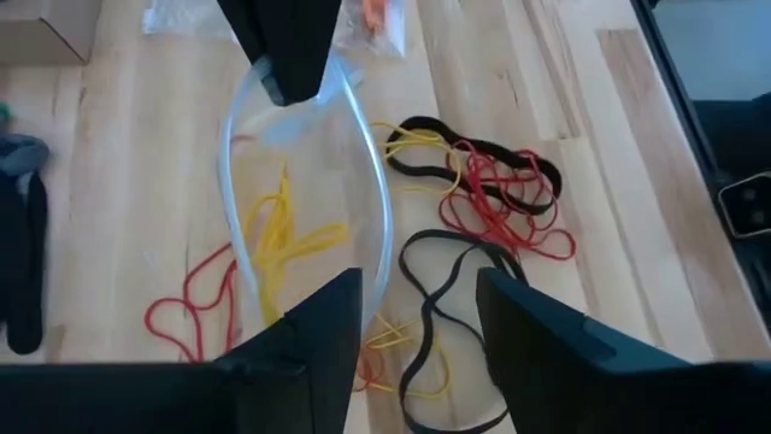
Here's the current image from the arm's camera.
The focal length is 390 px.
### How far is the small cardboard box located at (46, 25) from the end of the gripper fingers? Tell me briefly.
About 379 millimeters.

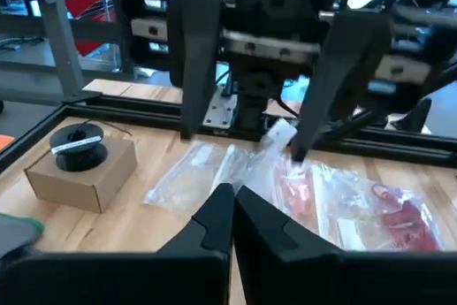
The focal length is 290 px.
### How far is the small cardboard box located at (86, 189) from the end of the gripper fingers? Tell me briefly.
About 300 millimeters.

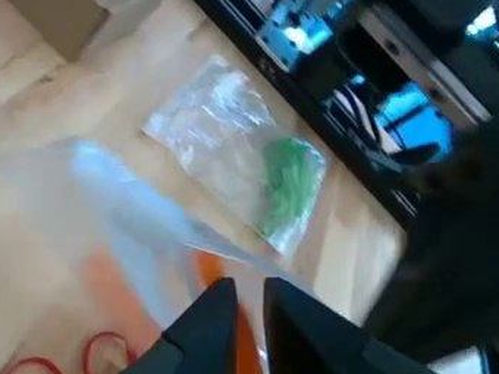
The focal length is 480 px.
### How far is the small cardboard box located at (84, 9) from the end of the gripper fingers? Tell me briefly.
About 265 millimeters.

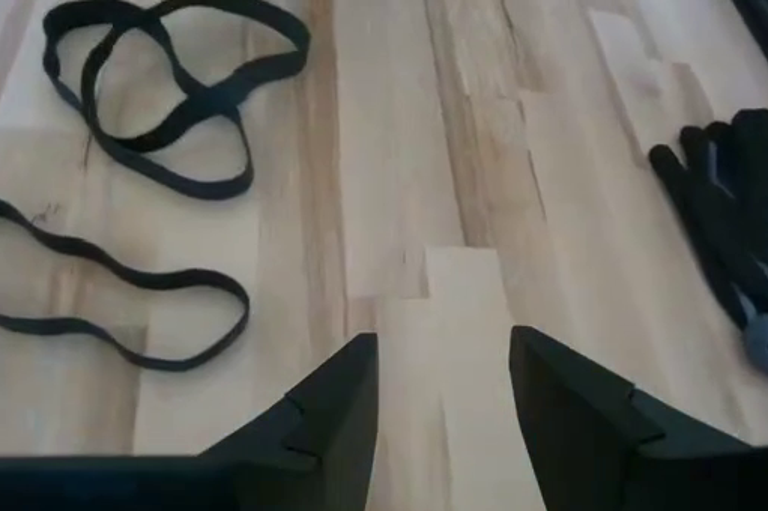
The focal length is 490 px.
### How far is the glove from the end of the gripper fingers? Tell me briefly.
About 329 millimeters.

